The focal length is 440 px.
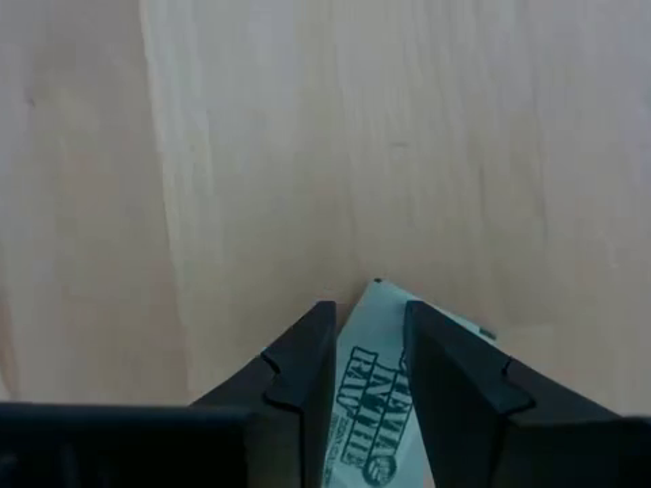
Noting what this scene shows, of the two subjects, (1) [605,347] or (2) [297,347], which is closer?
(2) [297,347]

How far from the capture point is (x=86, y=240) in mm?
118

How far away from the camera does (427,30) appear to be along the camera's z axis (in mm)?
113

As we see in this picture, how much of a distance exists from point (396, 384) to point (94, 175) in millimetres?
98

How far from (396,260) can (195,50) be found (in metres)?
0.077

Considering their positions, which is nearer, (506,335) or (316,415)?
(316,415)

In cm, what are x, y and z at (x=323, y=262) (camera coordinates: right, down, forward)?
(-0.1, 0.5, 11.5)

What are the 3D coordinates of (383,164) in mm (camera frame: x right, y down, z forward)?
(15, -20, 114)

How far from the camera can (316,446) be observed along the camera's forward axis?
79 millimetres

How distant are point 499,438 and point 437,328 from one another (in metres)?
0.030

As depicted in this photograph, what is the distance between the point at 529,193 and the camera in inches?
4.43

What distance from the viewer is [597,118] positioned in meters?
0.111

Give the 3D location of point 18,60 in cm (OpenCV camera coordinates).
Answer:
(-8.4, -5.0, 11.8)

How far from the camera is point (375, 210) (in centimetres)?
11.4

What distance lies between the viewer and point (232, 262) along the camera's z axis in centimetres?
11.6

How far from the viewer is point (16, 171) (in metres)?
0.119

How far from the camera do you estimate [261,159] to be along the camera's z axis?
0.379 feet

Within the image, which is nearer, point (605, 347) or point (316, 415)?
point (316, 415)

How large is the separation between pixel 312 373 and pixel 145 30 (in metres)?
0.101

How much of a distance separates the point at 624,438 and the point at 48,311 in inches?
5.15
